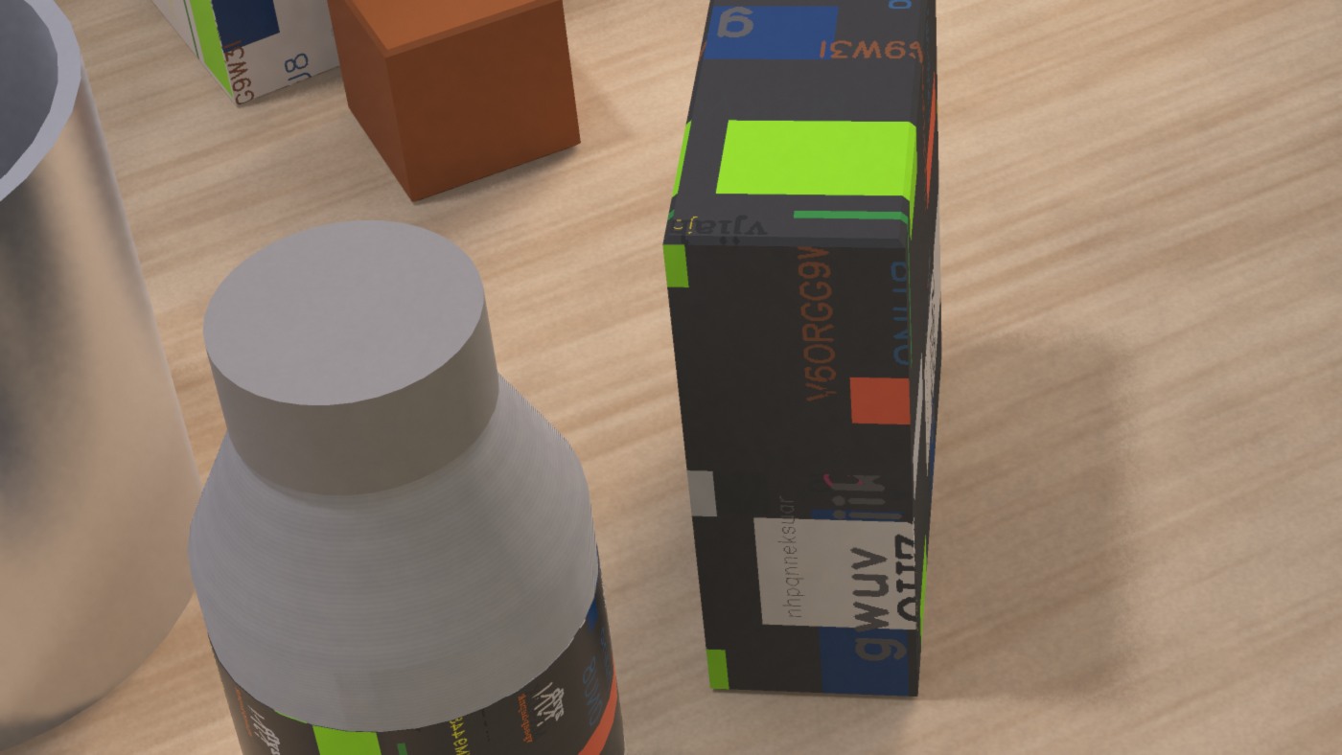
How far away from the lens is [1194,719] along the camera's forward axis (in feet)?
1.191

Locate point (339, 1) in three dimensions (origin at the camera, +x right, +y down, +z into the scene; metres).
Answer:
(-0.057, -0.065, 0.458)

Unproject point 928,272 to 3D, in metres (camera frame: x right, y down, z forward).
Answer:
(0.036, -0.015, 0.372)

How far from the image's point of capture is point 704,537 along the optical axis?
1.157 feet

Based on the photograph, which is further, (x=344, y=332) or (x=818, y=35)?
(x=818, y=35)

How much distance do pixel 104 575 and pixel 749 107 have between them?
0.114m

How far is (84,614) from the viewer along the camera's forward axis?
1.221ft

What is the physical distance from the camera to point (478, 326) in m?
0.279

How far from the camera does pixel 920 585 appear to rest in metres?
0.370

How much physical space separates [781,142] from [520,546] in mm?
70

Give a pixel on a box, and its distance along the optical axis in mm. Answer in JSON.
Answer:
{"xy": [810, 338], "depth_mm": 326}

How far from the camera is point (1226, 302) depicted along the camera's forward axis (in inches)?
16.77

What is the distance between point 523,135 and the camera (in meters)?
0.463

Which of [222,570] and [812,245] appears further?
[812,245]

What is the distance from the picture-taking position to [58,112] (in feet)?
1.126

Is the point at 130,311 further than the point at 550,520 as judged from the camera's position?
Yes

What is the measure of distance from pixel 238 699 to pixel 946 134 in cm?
20.5

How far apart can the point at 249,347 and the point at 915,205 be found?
0.096 meters
